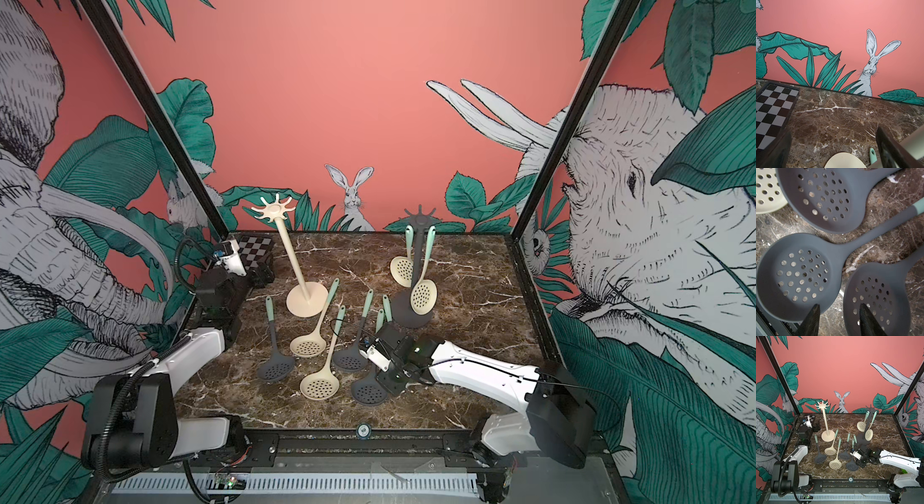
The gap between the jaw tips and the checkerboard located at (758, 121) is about 270 mm.
